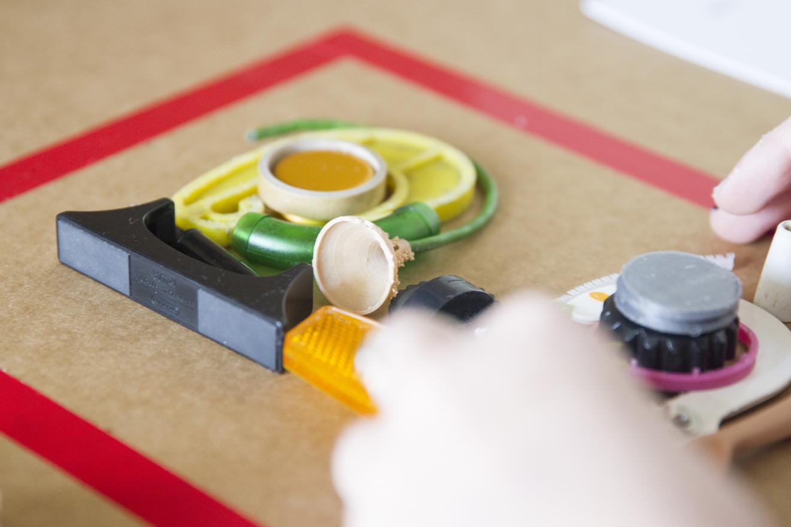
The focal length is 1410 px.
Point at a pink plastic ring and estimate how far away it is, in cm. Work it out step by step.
Location: (705, 376)
Opposite edges: (642, 380), (757, 353)
Apparent span = √((757 - 642)² + (380 - 353)²) = 118 px
True span ≈ 3.4 cm
Depth = focal length · true span / apparent span = 1410 · 3.4 / 118 = 40.6 cm
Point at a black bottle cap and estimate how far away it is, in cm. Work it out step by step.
Location: (670, 343)
Opposite edges: (598, 327), (734, 356)
Apparent span = √((734 - 598)² + (356 - 327)²) = 139 px
True span ≈ 3.9 cm
Depth = focal length · true span / apparent span = 1410 · 3.9 / 139 = 39.6 cm
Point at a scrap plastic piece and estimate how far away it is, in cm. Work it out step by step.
Location: (185, 279)
Opposite edges: (57, 220), (292, 326)
Apparent span = √((292 - 57)² + (326 - 220)²) = 258 px
True span ≈ 7.8 cm
Depth = focal length · true span / apparent span = 1410 · 7.8 / 258 = 42.6 cm
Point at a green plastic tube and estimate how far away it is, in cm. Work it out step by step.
Location: (302, 239)
Opposite edges: (232, 245), (438, 220)
Apparent span = √((438 - 232)² + (245 - 220)²) = 208 px
True span ≈ 6.6 cm
Depth = focal length · true span / apparent span = 1410 · 6.6 / 208 = 44.7 cm
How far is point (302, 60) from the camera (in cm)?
60.4
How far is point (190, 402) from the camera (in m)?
0.408
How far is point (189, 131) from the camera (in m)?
0.540
